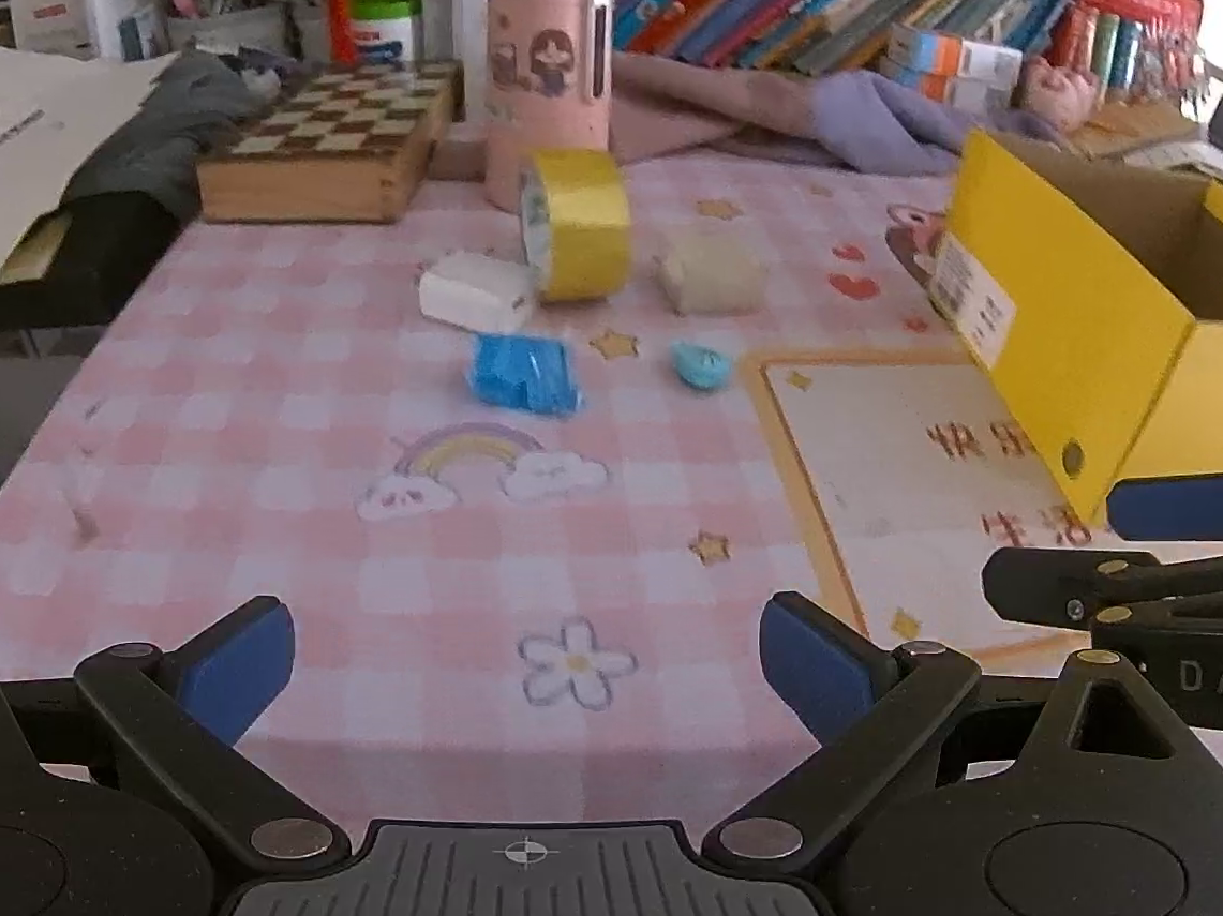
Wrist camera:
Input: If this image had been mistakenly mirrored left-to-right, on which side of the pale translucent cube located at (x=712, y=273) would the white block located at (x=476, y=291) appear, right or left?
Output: Right.
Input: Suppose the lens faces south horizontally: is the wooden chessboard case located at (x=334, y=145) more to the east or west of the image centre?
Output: East.
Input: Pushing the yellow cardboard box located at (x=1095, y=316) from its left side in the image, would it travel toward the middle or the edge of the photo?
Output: The edge.
